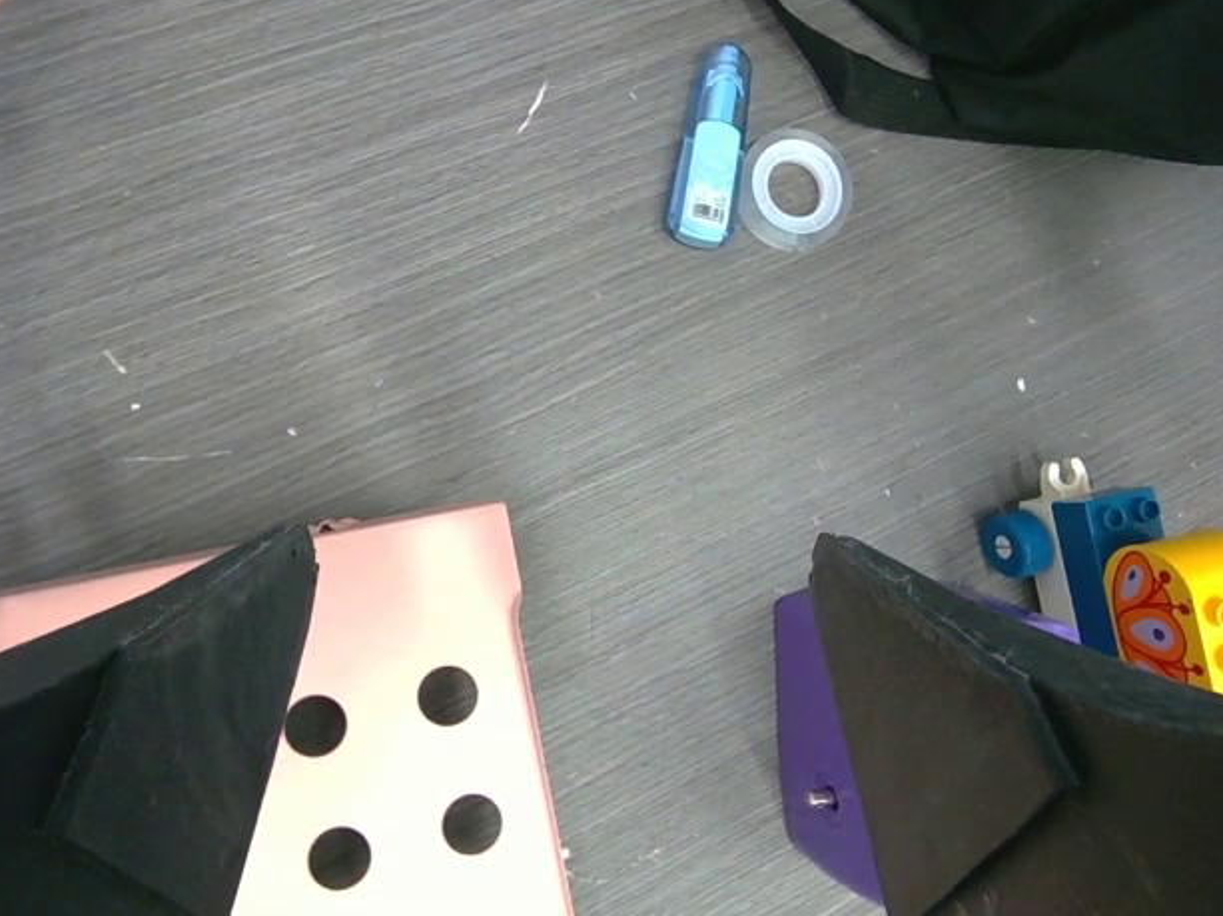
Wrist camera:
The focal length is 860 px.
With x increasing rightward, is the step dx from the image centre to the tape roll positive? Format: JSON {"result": "yes"}
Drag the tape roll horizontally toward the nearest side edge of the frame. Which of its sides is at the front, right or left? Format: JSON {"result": "right"}
